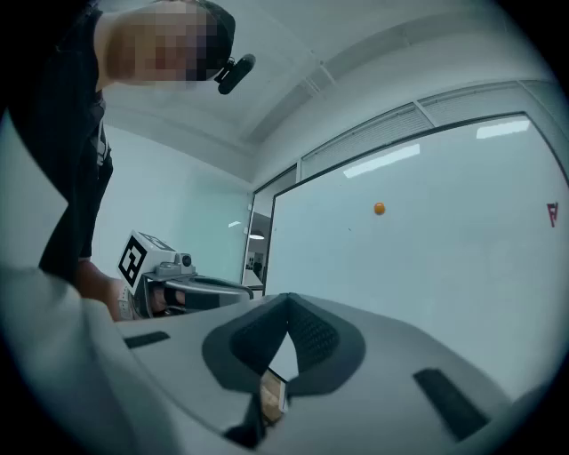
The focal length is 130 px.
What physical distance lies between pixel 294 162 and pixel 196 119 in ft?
6.164

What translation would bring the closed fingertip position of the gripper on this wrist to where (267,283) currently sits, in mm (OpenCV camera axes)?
(-84, 227, 518)

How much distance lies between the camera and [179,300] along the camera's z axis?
0.120 m

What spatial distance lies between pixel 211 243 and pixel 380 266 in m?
1.607

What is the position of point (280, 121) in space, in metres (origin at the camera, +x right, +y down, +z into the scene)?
(-0.086, -1.742, 1.870)

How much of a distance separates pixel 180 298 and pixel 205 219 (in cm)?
156.7

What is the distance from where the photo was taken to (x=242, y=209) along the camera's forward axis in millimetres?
1783

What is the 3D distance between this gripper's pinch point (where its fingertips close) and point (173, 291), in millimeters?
125

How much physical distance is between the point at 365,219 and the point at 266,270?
0.510 m

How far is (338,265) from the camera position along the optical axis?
0.392m

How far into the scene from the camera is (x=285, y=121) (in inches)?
71.12

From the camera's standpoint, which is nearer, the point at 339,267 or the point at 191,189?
the point at 339,267

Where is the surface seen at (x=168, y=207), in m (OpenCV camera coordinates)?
(-1.278, -0.213, 1.181)

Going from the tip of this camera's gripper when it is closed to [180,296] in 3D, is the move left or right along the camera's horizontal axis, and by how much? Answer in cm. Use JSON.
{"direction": "left", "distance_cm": 11.5}

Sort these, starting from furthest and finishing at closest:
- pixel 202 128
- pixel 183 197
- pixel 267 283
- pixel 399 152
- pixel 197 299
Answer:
pixel 202 128
pixel 183 197
pixel 267 283
pixel 399 152
pixel 197 299

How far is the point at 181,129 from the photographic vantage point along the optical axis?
1.501m

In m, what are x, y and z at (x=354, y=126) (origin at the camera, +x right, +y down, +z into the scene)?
(0.556, -0.816, 0.869)

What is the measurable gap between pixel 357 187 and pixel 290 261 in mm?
380

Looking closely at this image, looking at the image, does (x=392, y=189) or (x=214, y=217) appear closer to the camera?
(x=392, y=189)

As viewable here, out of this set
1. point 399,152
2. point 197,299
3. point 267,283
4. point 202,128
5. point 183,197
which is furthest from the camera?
point 202,128

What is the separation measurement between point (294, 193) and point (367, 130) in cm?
85.4

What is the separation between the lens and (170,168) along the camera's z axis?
47.82 inches

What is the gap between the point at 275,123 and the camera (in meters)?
1.891

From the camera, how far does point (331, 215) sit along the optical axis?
1.499 ft

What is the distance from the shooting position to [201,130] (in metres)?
1.648

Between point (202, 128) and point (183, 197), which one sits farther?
point (202, 128)

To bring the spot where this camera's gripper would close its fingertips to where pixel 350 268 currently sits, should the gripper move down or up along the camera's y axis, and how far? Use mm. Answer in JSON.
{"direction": "down", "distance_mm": 69}
